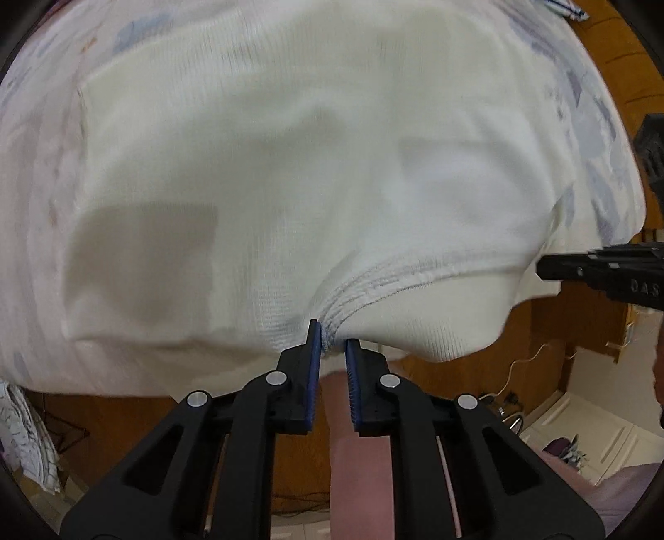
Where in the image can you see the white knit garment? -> (290, 165)
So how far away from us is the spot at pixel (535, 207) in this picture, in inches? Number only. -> 5.8
